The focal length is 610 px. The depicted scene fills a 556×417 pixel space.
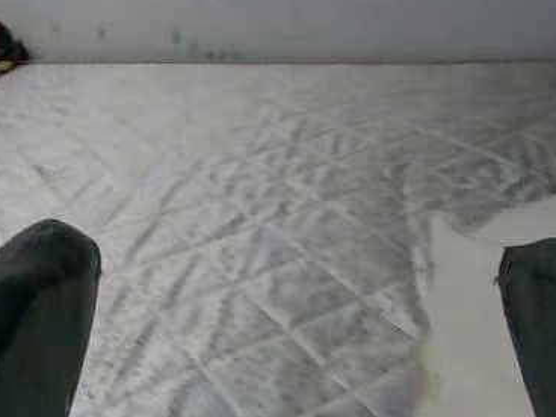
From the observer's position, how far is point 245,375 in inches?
22.19

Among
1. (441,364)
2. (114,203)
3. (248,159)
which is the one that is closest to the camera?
(441,364)

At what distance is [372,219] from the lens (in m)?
0.791

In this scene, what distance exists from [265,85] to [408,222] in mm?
582

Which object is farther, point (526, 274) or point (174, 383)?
point (174, 383)

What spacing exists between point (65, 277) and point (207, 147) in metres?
0.940

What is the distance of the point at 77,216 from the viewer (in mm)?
834

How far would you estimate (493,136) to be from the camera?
983 millimetres

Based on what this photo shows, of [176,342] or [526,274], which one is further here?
[176,342]

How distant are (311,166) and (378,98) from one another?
300 mm

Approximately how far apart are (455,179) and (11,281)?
85.2 cm

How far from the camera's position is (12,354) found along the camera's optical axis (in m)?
0.066

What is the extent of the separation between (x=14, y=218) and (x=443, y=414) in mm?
659

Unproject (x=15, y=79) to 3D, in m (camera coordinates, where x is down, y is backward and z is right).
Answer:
(-0.299, -1.418, -0.608)

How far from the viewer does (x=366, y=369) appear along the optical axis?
566 millimetres

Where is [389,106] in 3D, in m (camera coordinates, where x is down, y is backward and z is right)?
(-0.182, -1.118, 0.198)

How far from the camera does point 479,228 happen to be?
581 mm

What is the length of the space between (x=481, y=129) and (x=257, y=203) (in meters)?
0.410

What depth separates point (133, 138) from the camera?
1.064m

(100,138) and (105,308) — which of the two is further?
(100,138)

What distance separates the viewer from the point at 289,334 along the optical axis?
609 millimetres

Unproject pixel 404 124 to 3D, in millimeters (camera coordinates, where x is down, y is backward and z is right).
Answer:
(-140, -1047, 211)

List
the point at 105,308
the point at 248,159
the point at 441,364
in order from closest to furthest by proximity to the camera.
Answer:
the point at 441,364, the point at 105,308, the point at 248,159
